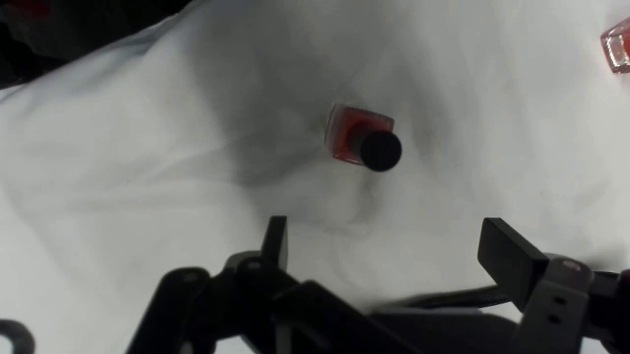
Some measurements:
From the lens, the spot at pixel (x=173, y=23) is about 8.4 inches away.
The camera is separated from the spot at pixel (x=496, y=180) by 9.3 inches.
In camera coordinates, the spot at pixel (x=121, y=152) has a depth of 8.6 inches.
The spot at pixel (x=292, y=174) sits 9.0 inches from the camera.
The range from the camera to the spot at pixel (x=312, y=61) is 8.3 inches.
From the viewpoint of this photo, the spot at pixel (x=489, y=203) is 9.4 inches away.
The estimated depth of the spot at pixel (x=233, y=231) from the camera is 9.2 inches.
